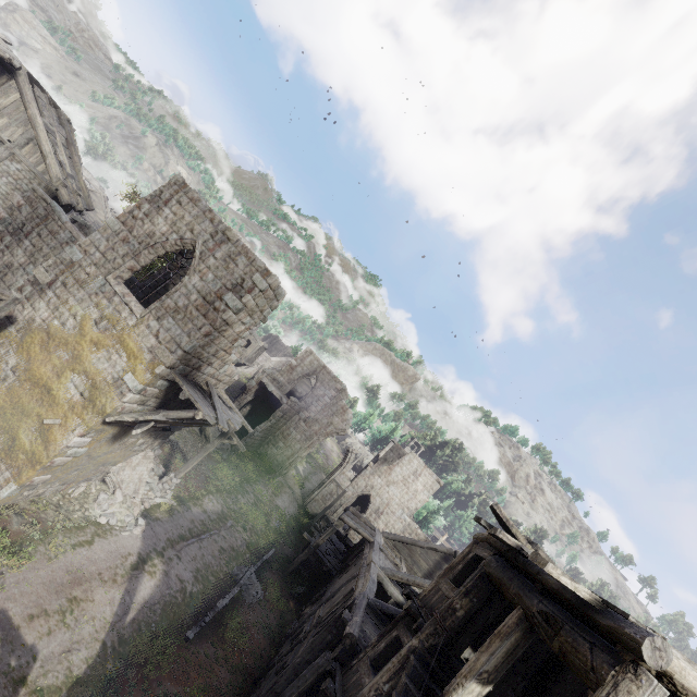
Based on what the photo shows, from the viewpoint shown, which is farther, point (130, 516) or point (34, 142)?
point (34, 142)

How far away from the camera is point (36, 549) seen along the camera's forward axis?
10750 mm

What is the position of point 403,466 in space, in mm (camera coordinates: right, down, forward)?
(5302, 11390, 33594)

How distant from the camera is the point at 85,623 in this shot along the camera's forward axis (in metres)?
10.2

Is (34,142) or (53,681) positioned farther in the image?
(34,142)

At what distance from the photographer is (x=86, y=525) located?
42.1 feet

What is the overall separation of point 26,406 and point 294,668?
12.3 metres

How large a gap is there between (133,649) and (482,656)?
1087 centimetres

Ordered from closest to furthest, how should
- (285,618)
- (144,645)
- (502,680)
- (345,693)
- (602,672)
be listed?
(602,672) → (502,680) → (345,693) → (144,645) → (285,618)

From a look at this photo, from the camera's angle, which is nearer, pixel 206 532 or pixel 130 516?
pixel 130 516

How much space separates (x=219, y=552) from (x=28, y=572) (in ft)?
29.9

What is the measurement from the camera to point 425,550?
24.9 meters

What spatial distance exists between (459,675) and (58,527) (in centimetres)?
1327

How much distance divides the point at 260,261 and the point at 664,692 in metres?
13.0

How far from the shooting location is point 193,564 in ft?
51.3

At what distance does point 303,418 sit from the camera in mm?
34844

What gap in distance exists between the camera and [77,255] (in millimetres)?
12625

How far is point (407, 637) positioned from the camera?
849cm

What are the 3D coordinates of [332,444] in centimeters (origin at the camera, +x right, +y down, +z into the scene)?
(-326, 1990, 7194)

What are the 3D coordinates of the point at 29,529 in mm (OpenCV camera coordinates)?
(-10033, 5711, 10977)

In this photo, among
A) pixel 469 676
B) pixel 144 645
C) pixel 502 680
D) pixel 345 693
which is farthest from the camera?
pixel 144 645

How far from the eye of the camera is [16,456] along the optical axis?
429 inches

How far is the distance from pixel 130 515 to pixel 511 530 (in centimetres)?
1470
